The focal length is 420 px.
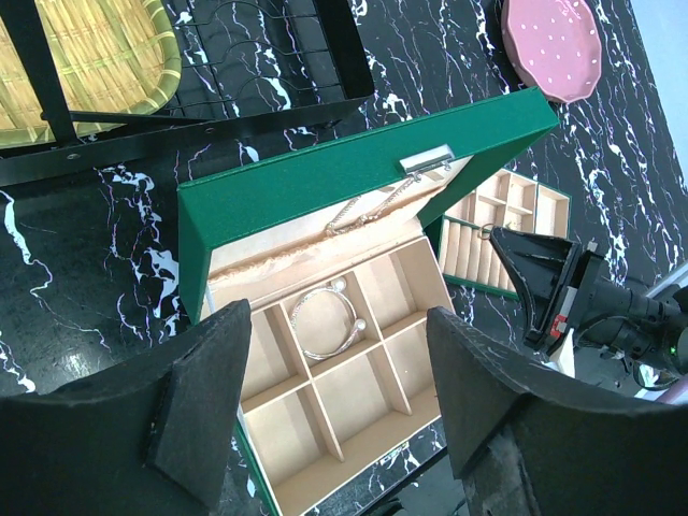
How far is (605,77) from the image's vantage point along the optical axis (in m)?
0.674

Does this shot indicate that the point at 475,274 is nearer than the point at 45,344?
No

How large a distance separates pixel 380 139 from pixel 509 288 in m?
0.369

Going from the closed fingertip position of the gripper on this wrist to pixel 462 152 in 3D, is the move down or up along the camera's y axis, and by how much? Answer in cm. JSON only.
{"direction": "up", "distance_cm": 7.7}

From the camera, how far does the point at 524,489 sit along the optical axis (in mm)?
72

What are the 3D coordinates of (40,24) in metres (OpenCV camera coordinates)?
(-0.119, -0.093, 0.162)

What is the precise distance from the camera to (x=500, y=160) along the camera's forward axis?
0.995ft

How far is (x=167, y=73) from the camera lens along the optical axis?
316 millimetres

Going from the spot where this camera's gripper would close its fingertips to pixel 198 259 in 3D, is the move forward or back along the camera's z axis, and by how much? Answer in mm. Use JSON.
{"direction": "forward", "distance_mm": 33}

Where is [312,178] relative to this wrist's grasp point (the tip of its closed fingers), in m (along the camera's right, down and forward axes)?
(-0.013, -0.056, 0.035)

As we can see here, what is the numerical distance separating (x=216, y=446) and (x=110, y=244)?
0.934 ft

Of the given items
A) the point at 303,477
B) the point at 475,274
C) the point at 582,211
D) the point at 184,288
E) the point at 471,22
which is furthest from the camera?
the point at 582,211

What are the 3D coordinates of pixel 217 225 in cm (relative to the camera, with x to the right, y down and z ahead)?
(-5.0, -1.4, 16.3)

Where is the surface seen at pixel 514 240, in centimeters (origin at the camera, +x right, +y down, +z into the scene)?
(17.0, -2.2, 42.0)

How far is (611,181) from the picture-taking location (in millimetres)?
656

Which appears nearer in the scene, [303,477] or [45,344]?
[45,344]

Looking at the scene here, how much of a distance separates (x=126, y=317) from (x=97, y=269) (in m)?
0.045

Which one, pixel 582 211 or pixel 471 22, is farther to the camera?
pixel 582 211

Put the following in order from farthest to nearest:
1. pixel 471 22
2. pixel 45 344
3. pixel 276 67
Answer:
1. pixel 471 22
2. pixel 276 67
3. pixel 45 344

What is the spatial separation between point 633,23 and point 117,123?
85.9cm

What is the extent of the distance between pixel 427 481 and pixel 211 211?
1.354 feet

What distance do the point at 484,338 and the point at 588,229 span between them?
60.8 centimetres

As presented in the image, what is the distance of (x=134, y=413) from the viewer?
0.216ft

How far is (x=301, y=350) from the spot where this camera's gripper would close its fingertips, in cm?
22.8

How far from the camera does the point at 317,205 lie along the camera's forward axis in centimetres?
18.1

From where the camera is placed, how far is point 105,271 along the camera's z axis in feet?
1.098

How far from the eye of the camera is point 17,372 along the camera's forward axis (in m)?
0.304
